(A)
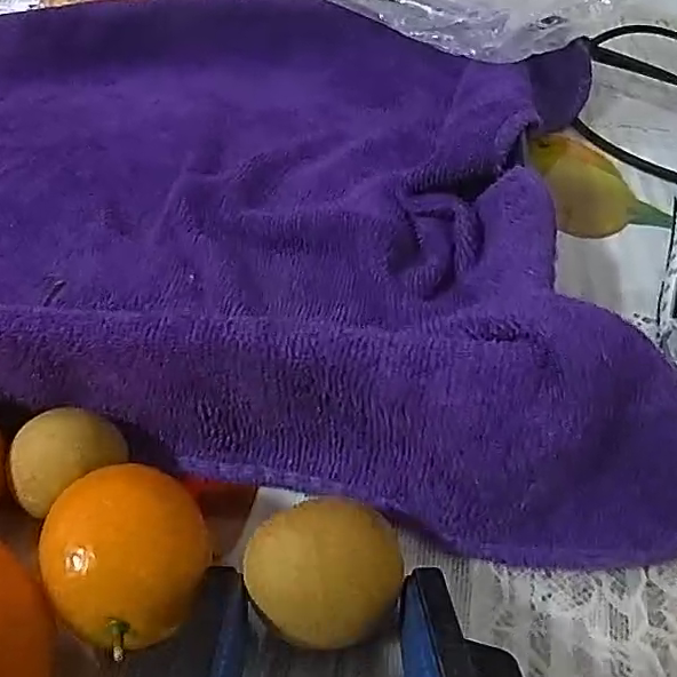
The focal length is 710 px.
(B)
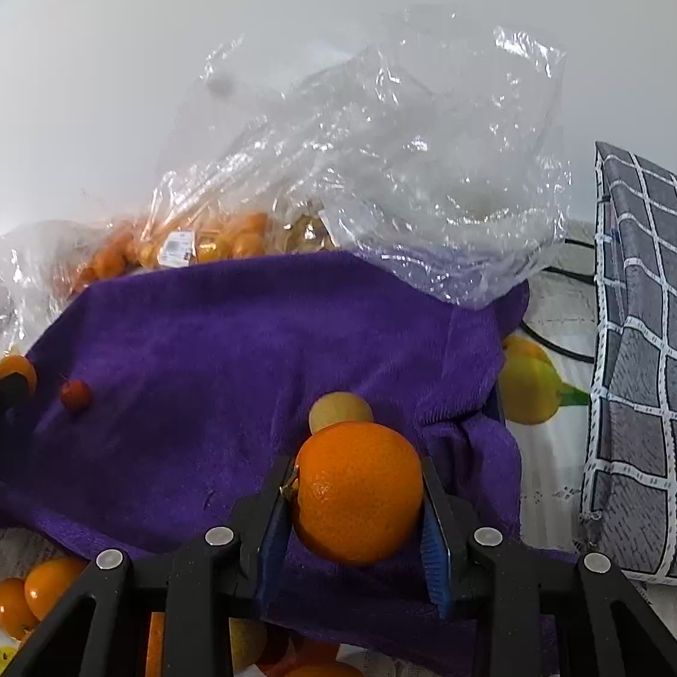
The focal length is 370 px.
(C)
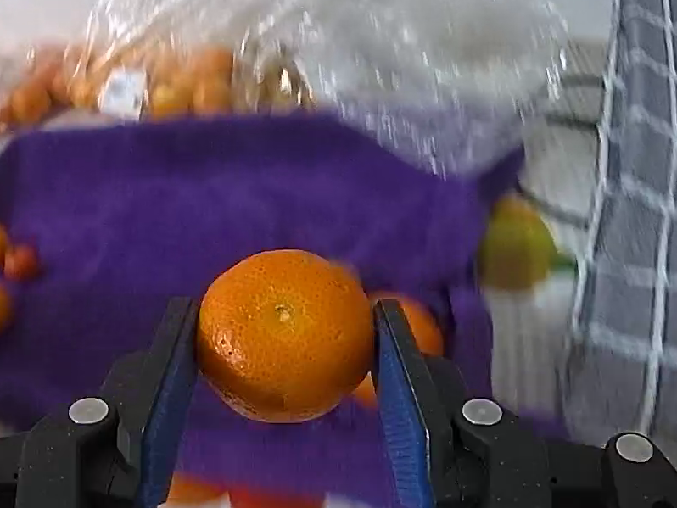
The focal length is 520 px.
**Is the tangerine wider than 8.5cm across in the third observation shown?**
no

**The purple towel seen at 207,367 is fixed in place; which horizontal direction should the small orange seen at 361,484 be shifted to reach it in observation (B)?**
left

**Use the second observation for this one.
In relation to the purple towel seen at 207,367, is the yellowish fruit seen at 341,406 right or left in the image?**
right

